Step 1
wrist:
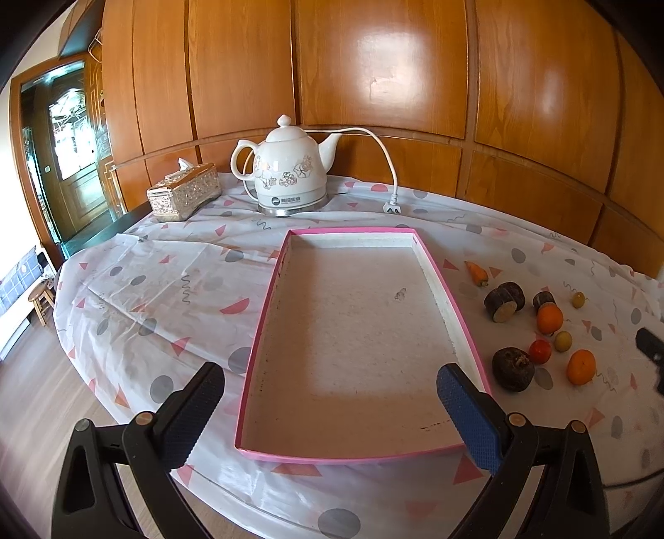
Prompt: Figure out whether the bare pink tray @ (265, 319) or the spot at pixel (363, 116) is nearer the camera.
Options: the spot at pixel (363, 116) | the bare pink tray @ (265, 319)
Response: the bare pink tray @ (265, 319)

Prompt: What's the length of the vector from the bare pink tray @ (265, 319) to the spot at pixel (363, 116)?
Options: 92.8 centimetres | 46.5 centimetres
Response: 46.5 centimetres

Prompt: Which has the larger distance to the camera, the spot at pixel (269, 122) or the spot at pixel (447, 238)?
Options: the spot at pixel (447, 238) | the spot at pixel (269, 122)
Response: the spot at pixel (269, 122)

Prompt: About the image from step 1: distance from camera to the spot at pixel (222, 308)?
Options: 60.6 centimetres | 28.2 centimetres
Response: 28.2 centimetres

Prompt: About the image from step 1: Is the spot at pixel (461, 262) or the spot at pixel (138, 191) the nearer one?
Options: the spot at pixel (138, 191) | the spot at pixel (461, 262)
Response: the spot at pixel (461, 262)

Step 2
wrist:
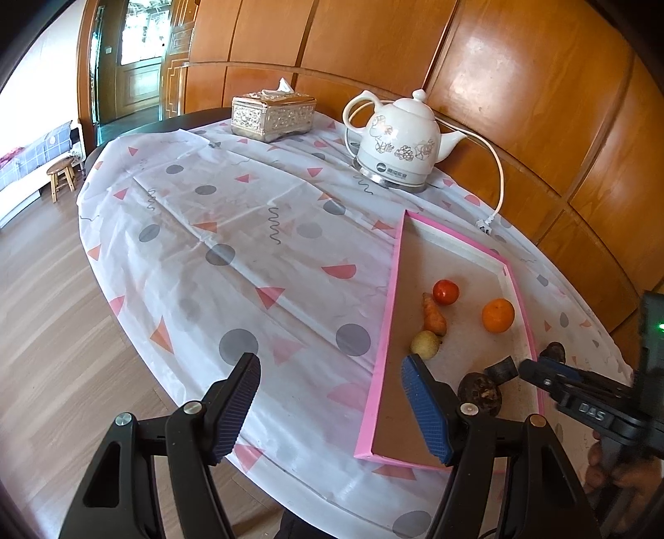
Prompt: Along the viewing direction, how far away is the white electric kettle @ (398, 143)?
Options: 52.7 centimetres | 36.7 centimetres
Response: 36.7 centimetres

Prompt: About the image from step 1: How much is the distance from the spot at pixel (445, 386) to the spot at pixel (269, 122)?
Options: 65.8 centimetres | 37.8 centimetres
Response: 65.8 centimetres

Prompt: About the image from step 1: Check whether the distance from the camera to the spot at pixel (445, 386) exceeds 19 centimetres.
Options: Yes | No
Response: No

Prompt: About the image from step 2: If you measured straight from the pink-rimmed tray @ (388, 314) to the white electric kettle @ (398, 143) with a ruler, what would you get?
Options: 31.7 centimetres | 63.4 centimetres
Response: 31.7 centimetres

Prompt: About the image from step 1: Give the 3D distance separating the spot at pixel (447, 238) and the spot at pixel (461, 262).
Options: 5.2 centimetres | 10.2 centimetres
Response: 5.2 centimetres

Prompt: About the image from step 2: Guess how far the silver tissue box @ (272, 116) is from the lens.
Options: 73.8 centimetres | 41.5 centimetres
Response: 41.5 centimetres

